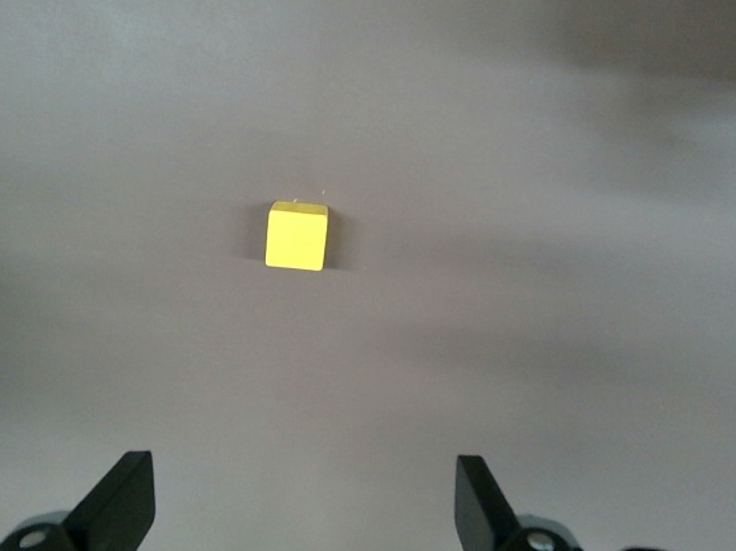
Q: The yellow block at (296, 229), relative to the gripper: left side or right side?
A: The answer is left.
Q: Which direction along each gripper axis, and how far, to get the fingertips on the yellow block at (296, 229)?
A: Go 1.0 in to the left, 2.8 in up and 11.0 in forward.
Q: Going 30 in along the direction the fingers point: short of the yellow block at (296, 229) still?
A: no
